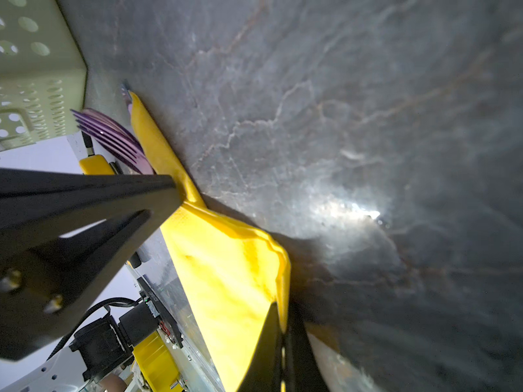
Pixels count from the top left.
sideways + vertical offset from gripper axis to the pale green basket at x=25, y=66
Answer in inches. 6.8 inches left, then 3.5 inches up
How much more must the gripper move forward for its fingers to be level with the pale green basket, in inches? 4.2 inches
